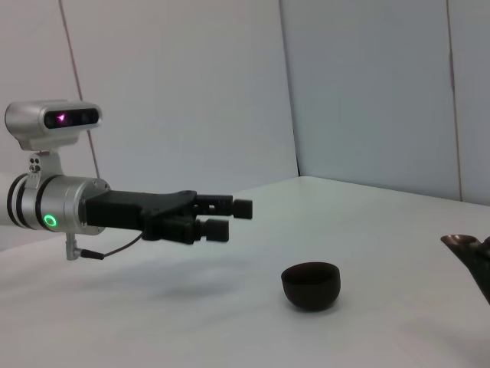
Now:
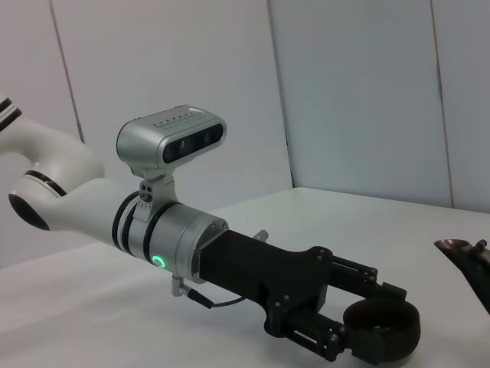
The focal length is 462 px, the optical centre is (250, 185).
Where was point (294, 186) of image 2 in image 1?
[299, 175]
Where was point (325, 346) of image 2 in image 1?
moved
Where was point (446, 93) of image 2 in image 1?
[458, 84]
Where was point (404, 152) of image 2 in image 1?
[412, 143]
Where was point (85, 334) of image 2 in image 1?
[83, 320]
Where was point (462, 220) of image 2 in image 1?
[469, 214]
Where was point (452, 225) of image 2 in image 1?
[459, 219]
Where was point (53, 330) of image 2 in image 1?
[51, 314]
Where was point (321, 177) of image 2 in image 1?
[326, 167]
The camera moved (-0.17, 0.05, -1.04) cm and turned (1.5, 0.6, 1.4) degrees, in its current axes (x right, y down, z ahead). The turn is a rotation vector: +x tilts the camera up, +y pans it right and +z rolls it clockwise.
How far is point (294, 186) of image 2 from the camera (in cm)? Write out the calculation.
Same point in image 1: (299, 175)
Lens distortion: small
Corrected for the turn = (299, 175) rotated by (-1.5, -0.6, -1.4) degrees = (294, 186)
Shift in x = 294 - 294 = 0 px, too small to triangulate
Estimated depth ≈ 98.7 cm
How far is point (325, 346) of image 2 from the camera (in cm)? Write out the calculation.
Same point in image 1: it moved, so can't triangulate
Estimated depth ≈ 29.4 cm
